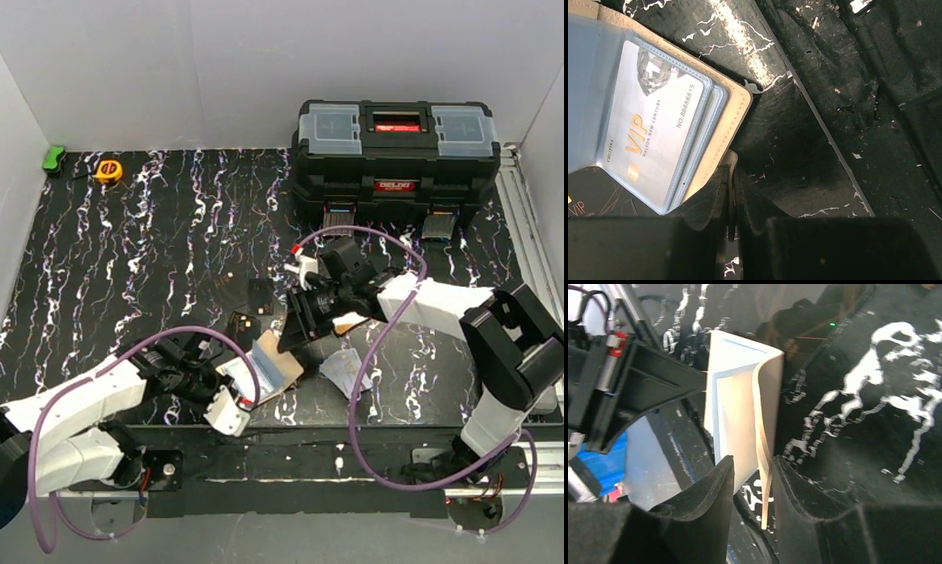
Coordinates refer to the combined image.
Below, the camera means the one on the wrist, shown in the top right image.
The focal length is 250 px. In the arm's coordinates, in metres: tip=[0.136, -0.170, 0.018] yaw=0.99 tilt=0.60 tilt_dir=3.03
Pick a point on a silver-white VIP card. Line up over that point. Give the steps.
Silver-white VIP card: pixel (649, 127)
Where the gripper would land: (732, 169)
Error right in the image ≈ -0.048 m
Error up in the image ≈ 0.025 m
Image right, in the arm's axes = (cos(yaw), sin(yaw)) = (cos(0.99), sin(0.99)) = (0.549, 0.836)
Image up, in the arm's axes = (-sin(yaw), cos(yaw)) = (-0.836, 0.549)
Move = error right × image right + error up × image up = -0.048 × (0.549, 0.836) + 0.025 × (-0.836, 0.549) = (-0.047, -0.026) m
Target = tip + move = (0.136, -0.170) + (-0.047, -0.026) = (0.089, -0.196) m
Distance to move = √((-0.047)² + (-0.026)²) = 0.054 m
Lined up to begin with (within 0.02 m)? 0.054 ≥ 0.02, so no
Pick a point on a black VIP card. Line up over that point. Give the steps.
Black VIP card: pixel (580, 201)
Where the gripper would land: (732, 169)
Error right in the image ≈ -0.135 m
Error up in the image ≈ -0.051 m
Image right, in the arm's axes = (cos(yaw), sin(yaw)) = (cos(0.99), sin(0.99)) = (0.549, 0.836)
Image up, in the arm's axes = (-sin(yaw), cos(yaw)) = (-0.836, 0.549)
Move = error right × image right + error up × image up = -0.135 × (0.549, 0.836) + (-0.051) × (-0.836, 0.549) = (-0.031, -0.141) m
Target = tip + move = (0.136, -0.170) + (-0.031, -0.141) = (0.105, -0.311) m
Distance to move = √((-0.031)² + (-0.141)²) = 0.144 m
Lined up to begin with (within 0.02 m)? 0.144 ≥ 0.02, so no
